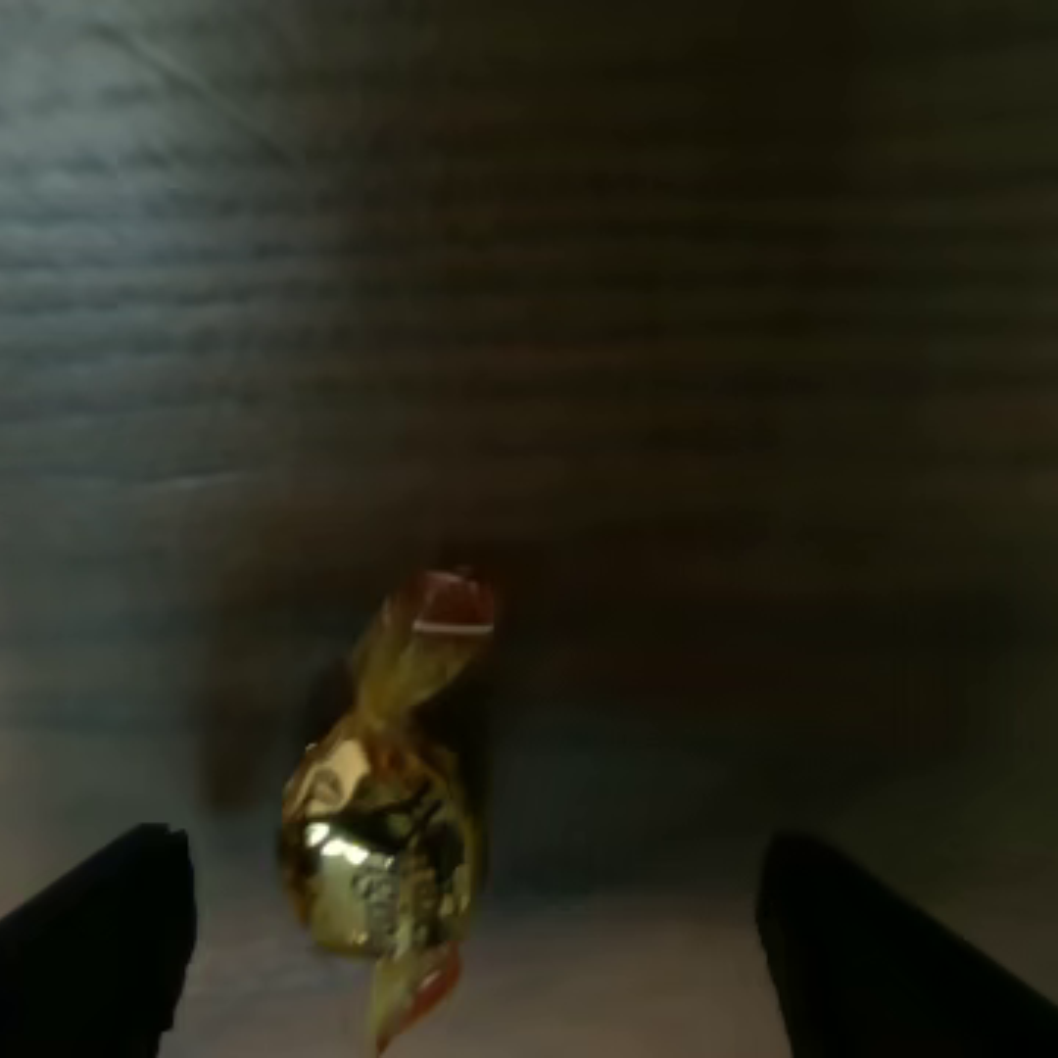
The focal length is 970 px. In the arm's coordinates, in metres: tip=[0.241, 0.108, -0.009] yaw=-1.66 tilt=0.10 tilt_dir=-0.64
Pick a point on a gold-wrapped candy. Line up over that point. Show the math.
Gold-wrapped candy: pixel (392, 809)
Spot straight below the gripper: (491, 833)
Offset right in the picture ≈ -0.010 m
Offset up in the picture ≈ 0.006 m
Picture right, in the arm's axes = (cos(yaw), sin(yaw)) = (cos(-1.66), sin(-1.66)) = (-0.089, -0.996)
Picture up, in the arm's axes = (-sin(yaw), cos(yaw)) = (0.996, -0.089)
Move = offset right × picture right + offset up × picture up = -0.010 × (-0.089, -0.996) + 0.006 × (0.996, -0.089) = (0.007, 0.009) m
New position = tip + move = (0.241, 0.108) + (0.007, 0.009) = (0.248, 0.117) m
Distance to move = √(0.007² + 0.009²) = 0.011 m
Lined up to begin with (within 0.02 m)? 0.011 < 0.02, so yes
